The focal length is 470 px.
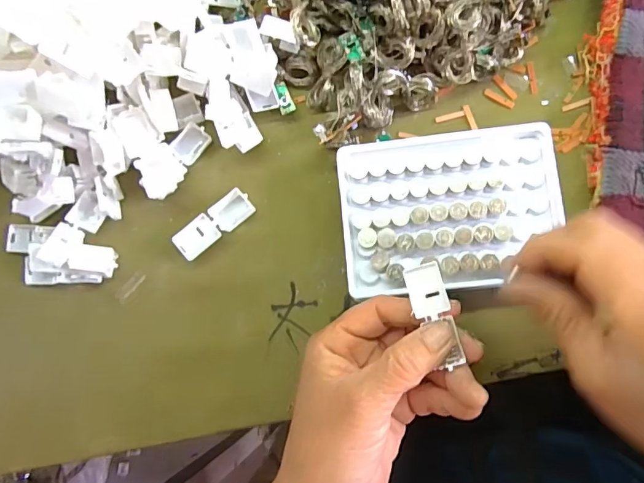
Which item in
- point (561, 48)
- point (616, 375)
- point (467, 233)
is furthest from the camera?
point (561, 48)

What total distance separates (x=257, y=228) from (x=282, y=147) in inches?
2.38

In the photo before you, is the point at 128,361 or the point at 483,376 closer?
the point at 483,376

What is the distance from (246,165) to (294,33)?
0.305ft

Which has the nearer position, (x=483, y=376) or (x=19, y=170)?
(x=483, y=376)

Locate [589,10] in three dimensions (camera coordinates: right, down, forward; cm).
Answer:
(18.1, -15.6, 30.3)

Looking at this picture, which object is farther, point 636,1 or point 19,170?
point 19,170

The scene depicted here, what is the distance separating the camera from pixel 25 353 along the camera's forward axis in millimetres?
335

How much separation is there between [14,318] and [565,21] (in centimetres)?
42.6

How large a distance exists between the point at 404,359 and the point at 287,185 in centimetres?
15.2

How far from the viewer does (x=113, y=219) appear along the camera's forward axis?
0.331m

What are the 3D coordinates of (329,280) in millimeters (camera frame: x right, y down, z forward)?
(5, 26, 309)

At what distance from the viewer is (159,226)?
335 mm

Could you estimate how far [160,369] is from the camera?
1.047 ft

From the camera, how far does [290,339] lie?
30.8 centimetres

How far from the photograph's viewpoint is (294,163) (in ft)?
1.072

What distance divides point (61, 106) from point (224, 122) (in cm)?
9.2

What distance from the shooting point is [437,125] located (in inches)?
12.22

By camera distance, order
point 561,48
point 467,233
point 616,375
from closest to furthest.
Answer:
point 616,375, point 467,233, point 561,48

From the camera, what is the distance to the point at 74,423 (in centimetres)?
32.3

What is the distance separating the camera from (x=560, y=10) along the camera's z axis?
0.307 m

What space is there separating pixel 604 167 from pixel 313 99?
0.195 meters

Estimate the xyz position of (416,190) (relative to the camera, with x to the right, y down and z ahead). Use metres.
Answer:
(0.057, -0.030, 0.276)
